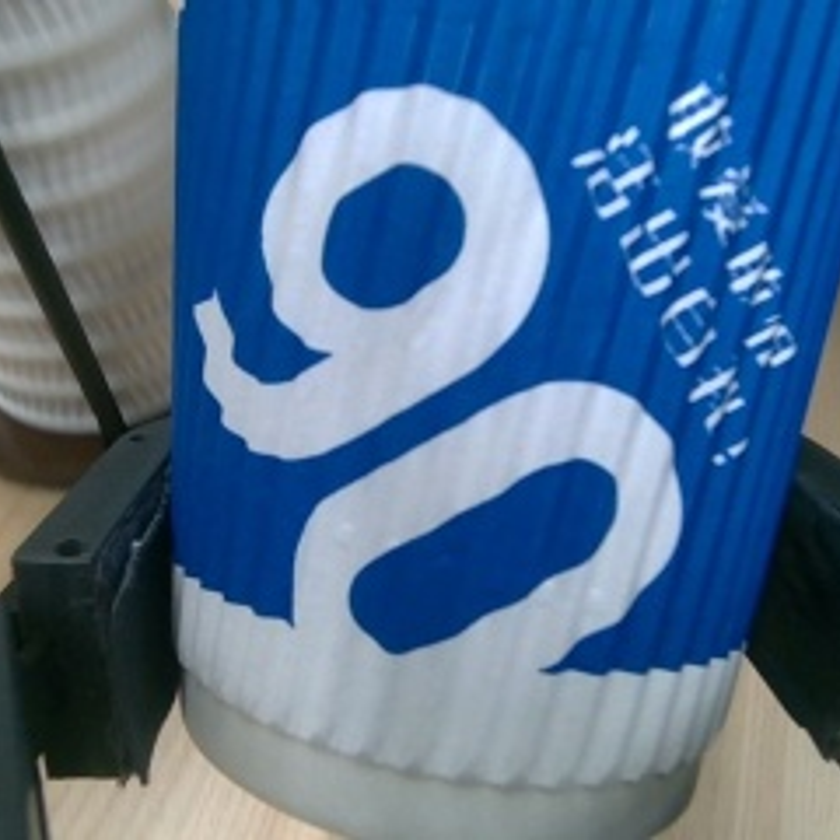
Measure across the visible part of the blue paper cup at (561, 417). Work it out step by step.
Physical size ≈ 5.3 cm
Edge pixels: (177, 413), (800, 420)
Size in pixels = √((800 - 177)² + (420 - 413)²) = 623 px
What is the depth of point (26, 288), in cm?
17.3
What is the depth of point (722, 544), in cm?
6.4
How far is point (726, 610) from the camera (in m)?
0.067
